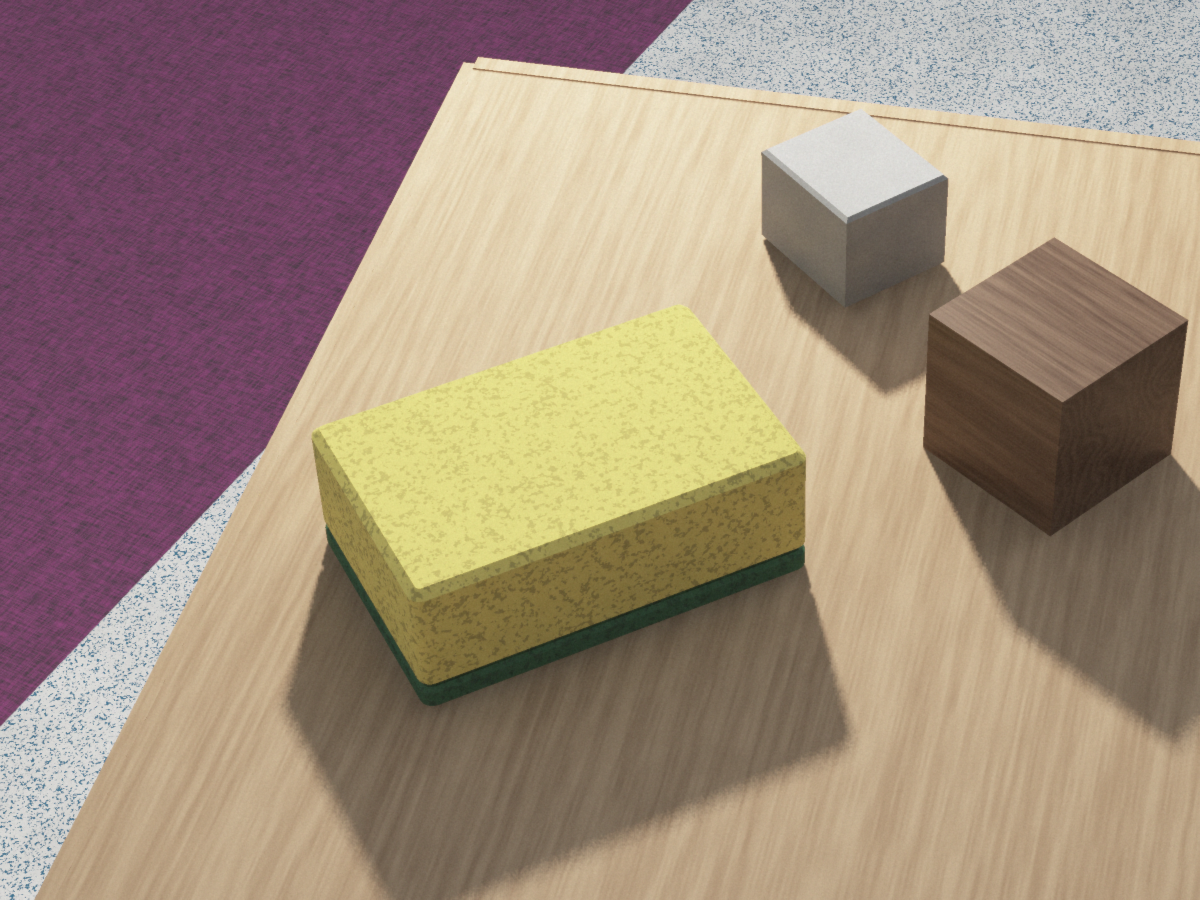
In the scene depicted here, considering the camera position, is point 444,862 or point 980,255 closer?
point 444,862

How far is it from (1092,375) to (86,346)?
2.077 meters

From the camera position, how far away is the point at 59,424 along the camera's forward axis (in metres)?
2.533

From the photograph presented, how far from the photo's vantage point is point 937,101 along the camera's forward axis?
1.635m

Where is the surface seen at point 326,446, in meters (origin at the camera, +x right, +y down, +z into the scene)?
(-0.061, -0.001, 0.626)

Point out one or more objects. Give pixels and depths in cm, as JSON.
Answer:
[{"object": "sponge", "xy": [560, 501], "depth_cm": 60.9}]

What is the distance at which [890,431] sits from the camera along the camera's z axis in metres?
0.673

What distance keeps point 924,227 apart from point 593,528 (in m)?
0.151

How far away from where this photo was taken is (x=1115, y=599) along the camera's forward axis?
0.629 meters

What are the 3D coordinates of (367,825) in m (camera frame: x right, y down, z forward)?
(-0.049, 0.079, 0.590)

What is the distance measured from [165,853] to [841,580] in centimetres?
16.4

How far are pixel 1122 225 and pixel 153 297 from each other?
2015 mm

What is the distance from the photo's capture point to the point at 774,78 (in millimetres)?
1659

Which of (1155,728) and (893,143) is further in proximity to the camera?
(893,143)

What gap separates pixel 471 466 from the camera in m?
0.618

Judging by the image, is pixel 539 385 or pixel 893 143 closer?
pixel 539 385

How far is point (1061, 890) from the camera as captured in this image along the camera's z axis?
22.42 inches

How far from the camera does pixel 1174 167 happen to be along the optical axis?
74.5cm
